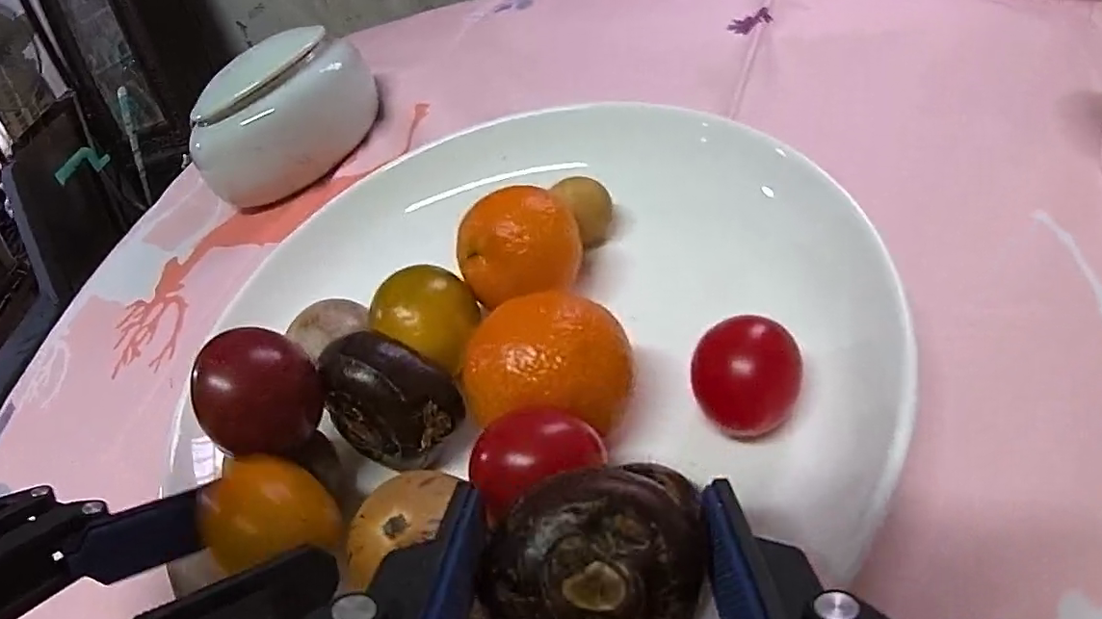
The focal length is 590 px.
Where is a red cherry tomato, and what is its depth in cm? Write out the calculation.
Location: (746, 368)
Edges: (746, 316), (746, 437)
Apparent size = 437 − 316 = 121 px
Actual size ≈ 3.2 cm
Depth = focal length × actual size ÷ apparent size = 590 × 3.2 ÷ 121 = 15.6 cm
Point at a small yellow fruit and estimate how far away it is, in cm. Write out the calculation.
Location: (590, 203)
Edges: (571, 177), (606, 236)
Apparent size = √((606 − 571)² + (236 − 177)²) = 69 px
Actual size ≈ 2.6 cm
Depth = focal length × actual size ÷ apparent size = 590 × 2.6 ÷ 69 = 22.2 cm
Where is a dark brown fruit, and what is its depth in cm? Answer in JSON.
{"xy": [590, 577], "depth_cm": 9.6}
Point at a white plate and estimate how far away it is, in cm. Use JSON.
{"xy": [729, 220], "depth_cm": 20.8}
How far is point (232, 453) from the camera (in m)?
0.143
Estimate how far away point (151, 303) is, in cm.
30.9
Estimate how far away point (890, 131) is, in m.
0.230
